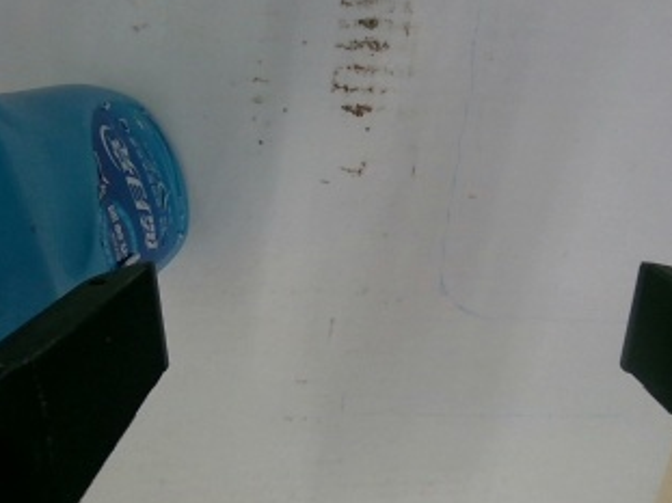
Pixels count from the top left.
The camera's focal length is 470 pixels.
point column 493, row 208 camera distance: 28.1 centimeters
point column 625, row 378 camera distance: 32.0 centimeters
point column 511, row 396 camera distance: 31.4 centimeters
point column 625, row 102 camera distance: 27.3 centimeters
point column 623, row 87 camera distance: 27.1 centimeters
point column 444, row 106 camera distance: 26.4 centimeters
